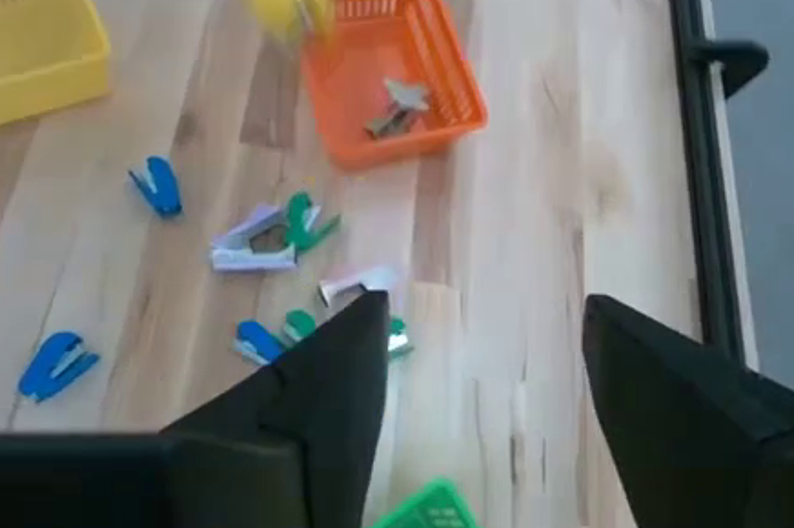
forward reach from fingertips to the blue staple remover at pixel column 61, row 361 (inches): 7.5
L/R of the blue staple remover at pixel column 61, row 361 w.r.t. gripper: left
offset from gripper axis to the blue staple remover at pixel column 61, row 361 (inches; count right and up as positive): (-8.8, -5.6)
